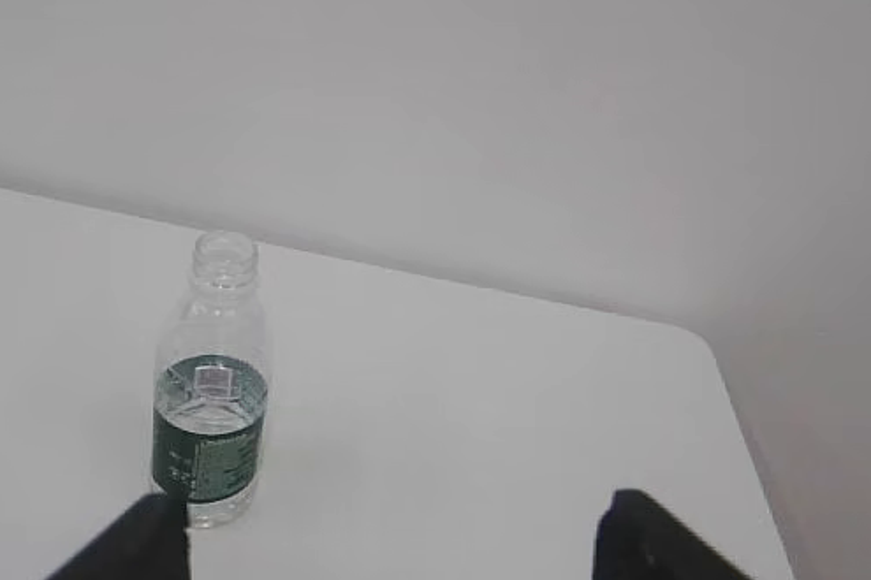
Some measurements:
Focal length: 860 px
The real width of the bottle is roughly 5.5 cm.
